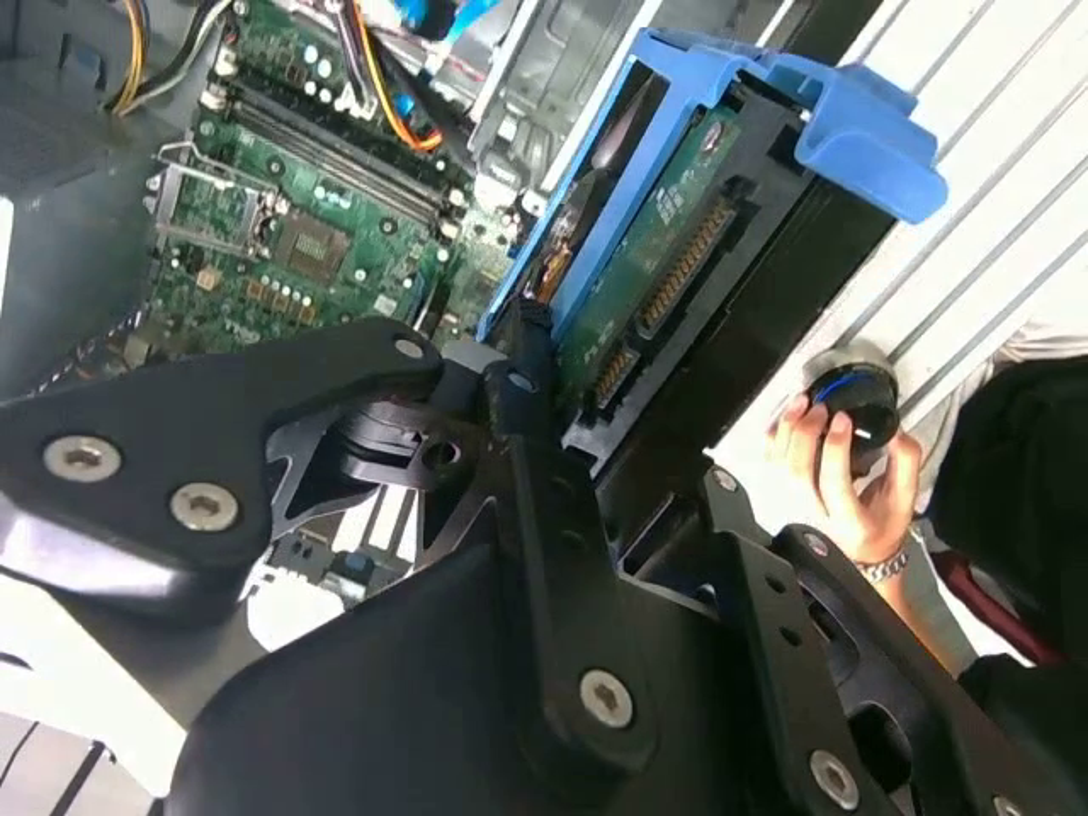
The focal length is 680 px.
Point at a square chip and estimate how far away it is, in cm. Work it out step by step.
Pixel: (311, 247)
Opposite edges: (281, 234), (341, 262)
Span in the image = sqrt((341 - 281)^2 + (262 - 234)^2) = 66 px
Actual span ≈ 4.1 cm
Distance = focal length * actual span / span in the image = 680 * 4.1 / 66 = 42.2 cm
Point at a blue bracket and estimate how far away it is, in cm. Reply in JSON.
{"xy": [862, 143], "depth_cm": 9.5}
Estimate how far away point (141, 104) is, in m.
0.392
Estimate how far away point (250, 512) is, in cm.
7.0
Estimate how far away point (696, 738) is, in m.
0.071
